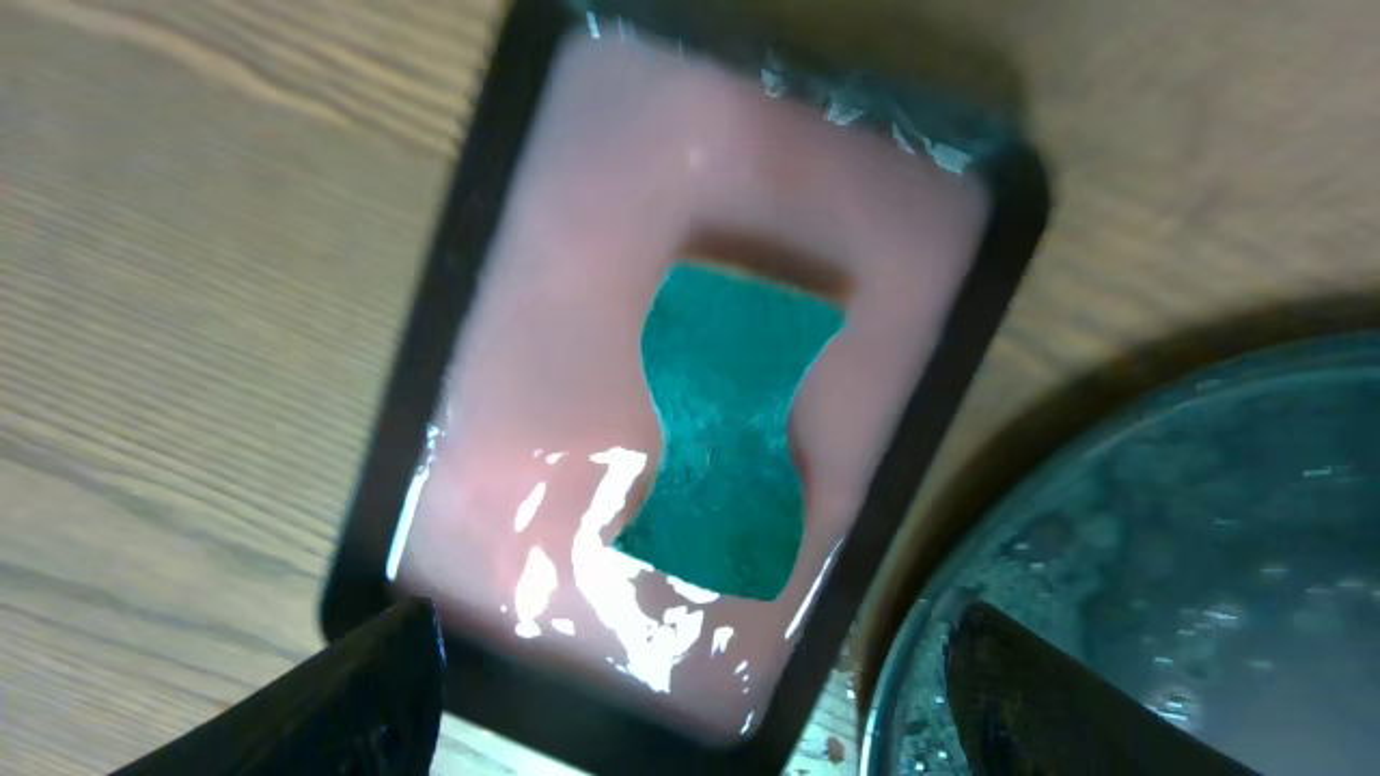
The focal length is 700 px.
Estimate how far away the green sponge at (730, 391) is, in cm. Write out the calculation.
Actual span ≈ 11.4 cm
Edges: (695, 584), (752, 276)
Span in the image = √((752 - 695)² + (584 - 276)²) = 313 px
Distance = focal length · actual span / span in the image = 700 · 11.4 / 313 = 25.5 cm
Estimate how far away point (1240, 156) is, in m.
0.25
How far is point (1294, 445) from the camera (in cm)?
25.7
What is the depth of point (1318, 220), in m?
0.25
